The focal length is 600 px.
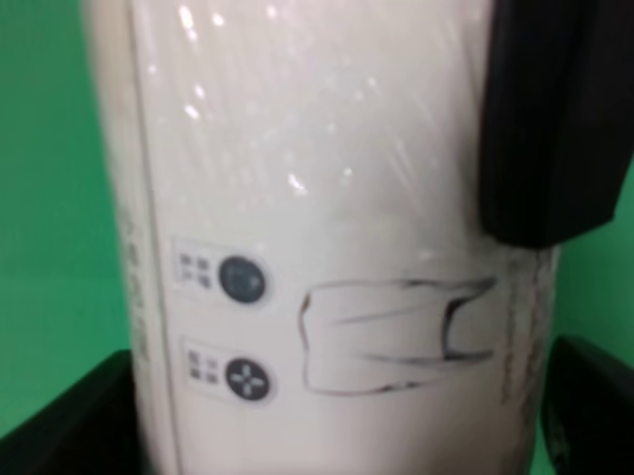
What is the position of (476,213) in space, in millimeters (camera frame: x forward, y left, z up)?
(74, -19, 3)

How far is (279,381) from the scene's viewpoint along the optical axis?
0.077 meters

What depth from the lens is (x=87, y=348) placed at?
33.7 cm

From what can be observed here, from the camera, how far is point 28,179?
317 millimetres

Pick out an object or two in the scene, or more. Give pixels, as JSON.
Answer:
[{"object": "canister wall", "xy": [326, 247]}]

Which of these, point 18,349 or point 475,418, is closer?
point 475,418

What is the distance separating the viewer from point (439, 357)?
0.077 meters

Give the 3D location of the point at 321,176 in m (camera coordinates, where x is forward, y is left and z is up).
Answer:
(0.069, 0.000, 0.008)

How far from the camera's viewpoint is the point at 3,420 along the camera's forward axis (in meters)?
0.321

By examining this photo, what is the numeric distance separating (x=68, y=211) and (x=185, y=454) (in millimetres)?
273

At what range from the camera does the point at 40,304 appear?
34.6 centimetres

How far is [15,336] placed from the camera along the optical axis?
341 mm

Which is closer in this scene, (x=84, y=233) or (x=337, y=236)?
(x=337, y=236)

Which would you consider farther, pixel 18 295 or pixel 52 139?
pixel 18 295

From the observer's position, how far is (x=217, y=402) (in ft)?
0.264

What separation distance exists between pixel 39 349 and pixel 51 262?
0.049m

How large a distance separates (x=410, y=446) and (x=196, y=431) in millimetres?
29

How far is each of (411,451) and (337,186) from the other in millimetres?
37
